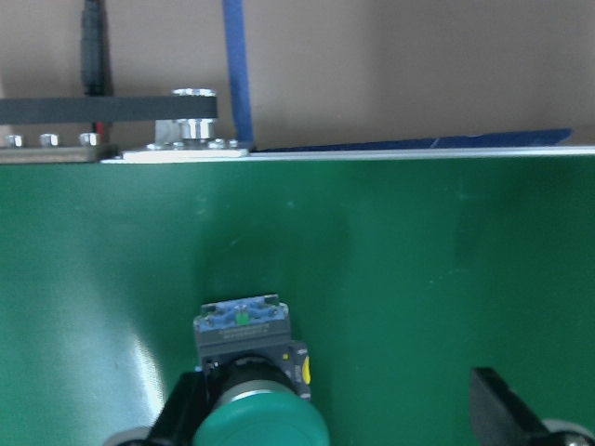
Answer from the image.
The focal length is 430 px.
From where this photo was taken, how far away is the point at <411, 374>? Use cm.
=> Roughly 19.5 cm from the viewpoint.
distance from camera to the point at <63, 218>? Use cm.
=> It's 16.7 cm away.
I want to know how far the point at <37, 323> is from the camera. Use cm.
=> About 17.6 cm.
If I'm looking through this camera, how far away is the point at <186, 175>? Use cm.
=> 16.7 cm or so.
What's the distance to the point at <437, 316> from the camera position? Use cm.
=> Close to 18.9 cm.
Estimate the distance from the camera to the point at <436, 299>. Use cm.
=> It's 18.7 cm away.
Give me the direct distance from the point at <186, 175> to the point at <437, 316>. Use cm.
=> They're about 12.2 cm apart.
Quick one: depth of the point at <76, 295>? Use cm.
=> Close to 17.4 cm.
